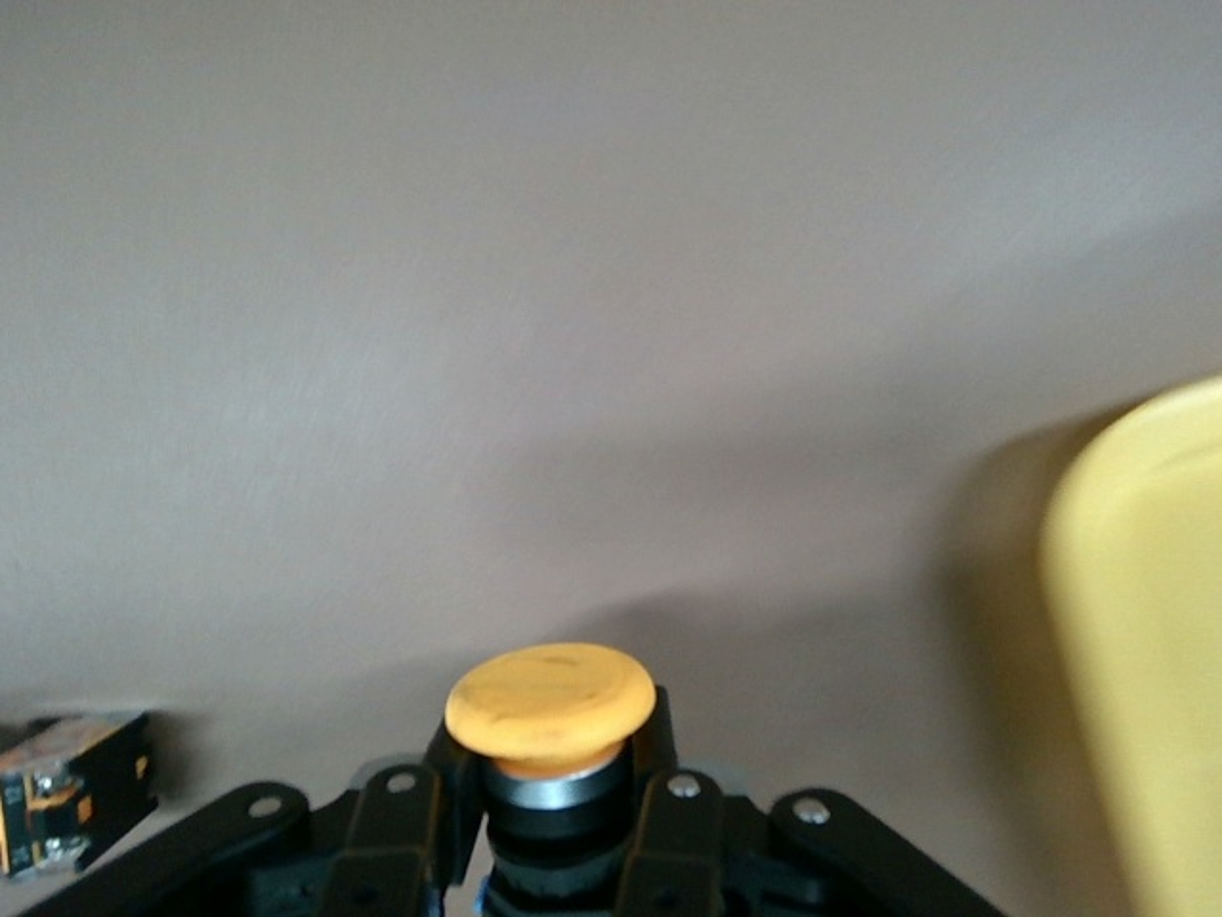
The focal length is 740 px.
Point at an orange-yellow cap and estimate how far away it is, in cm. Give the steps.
Pixel: (548, 707)
Edges: (445, 710), (650, 710)
Span in pixels = 650 - 445 = 205 px
Physical span ≈ 3.9 cm
Distance from the camera = focal length × physical span / span in pixels = 740 × 3.9 / 205 = 14.1 cm
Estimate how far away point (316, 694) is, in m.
0.216
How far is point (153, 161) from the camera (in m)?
0.208
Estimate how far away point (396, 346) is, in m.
0.210
